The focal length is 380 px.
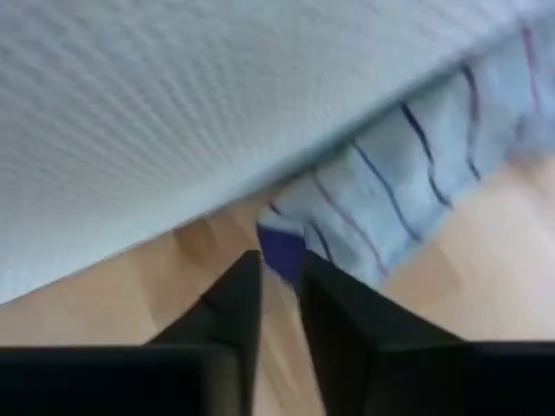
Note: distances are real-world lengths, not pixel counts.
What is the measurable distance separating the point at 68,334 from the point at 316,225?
12.8 centimetres

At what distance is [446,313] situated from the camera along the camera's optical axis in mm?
163

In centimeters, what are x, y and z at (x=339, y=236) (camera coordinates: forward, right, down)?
(14.1, 2.3, 1.0)

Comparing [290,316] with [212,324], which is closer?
[212,324]

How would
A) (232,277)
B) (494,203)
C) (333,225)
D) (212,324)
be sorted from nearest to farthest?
1. (212,324)
2. (232,277)
3. (333,225)
4. (494,203)

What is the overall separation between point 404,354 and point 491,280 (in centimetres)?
13.5

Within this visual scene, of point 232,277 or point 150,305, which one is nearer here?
point 232,277

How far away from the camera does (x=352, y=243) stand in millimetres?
141

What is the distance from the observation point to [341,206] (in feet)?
0.465

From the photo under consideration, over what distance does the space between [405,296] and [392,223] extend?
0.040 metres

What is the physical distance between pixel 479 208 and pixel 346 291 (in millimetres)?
123

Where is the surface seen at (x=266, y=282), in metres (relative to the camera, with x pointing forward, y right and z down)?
(0.171, -0.005, 0.034)

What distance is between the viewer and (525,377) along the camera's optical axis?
0.036 m

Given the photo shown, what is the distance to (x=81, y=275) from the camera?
177mm

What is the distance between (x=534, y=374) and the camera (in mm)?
36

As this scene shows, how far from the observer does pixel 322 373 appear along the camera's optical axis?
8.3 centimetres

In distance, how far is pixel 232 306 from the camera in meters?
0.070

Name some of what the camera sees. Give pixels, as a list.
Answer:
- light grey striped cloth (426,173)
- basket wall (115,139)
